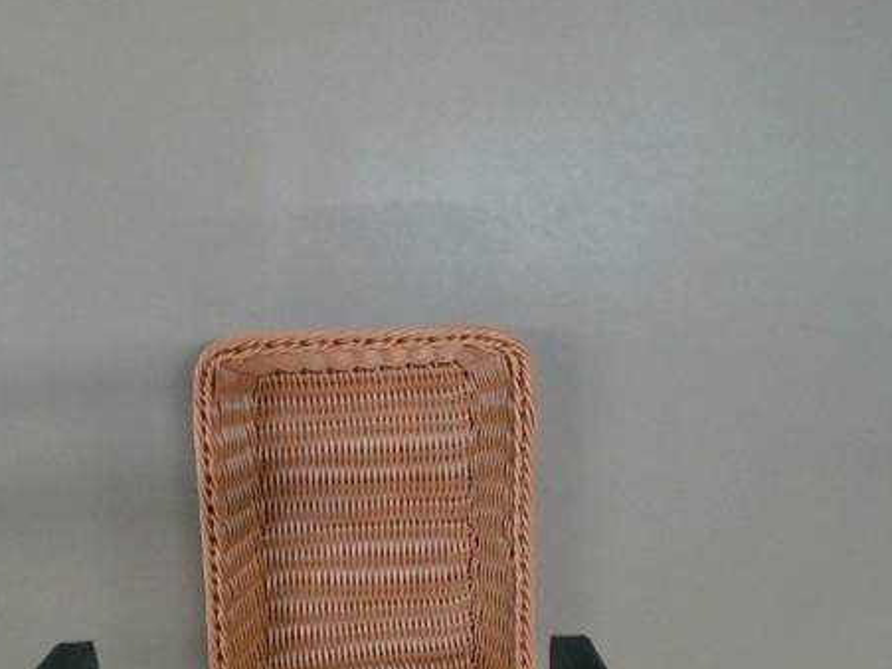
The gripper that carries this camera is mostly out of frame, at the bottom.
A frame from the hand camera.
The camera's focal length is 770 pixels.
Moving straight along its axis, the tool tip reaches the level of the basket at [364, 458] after 0.443 metres.
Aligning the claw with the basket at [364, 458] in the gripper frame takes 0.005 metres to the right and 0.059 metres down.
